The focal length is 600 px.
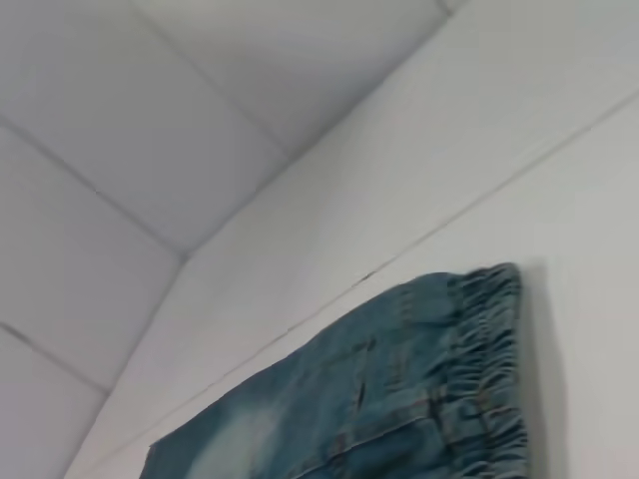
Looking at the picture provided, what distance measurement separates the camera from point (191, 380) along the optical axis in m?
0.787

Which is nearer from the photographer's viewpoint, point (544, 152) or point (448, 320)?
point (448, 320)

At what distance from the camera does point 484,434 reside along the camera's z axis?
0.289m

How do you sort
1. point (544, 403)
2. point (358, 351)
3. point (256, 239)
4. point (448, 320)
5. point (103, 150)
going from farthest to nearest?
point (103, 150) → point (256, 239) → point (358, 351) → point (448, 320) → point (544, 403)

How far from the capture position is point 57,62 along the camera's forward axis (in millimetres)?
1149

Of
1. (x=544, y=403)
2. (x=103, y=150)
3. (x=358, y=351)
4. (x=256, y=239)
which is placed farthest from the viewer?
(x=103, y=150)

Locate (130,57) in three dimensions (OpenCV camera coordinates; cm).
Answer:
(-35.9, -33.8, 112.2)

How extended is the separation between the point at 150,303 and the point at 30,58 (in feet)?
1.726

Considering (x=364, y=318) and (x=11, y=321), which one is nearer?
(x=364, y=318)

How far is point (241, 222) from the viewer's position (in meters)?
1.255

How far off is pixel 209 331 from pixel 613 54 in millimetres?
627

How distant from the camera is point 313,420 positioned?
17.13 inches

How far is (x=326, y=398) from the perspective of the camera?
43.6 centimetres

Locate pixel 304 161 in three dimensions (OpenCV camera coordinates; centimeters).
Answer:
(-4.2, -15.4, 116.3)

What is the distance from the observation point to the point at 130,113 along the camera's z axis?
3.909 feet

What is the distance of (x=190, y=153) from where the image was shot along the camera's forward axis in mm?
1229

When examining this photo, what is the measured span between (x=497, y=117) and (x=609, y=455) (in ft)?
1.292

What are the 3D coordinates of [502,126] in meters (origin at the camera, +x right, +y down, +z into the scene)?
(0.165, -0.107, 0.566)

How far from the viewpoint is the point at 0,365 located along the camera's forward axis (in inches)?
39.78

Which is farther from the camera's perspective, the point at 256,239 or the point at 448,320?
the point at 256,239

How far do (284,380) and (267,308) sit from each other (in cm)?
23.0

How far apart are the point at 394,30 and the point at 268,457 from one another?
0.768 m

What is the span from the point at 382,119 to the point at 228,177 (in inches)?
17.64
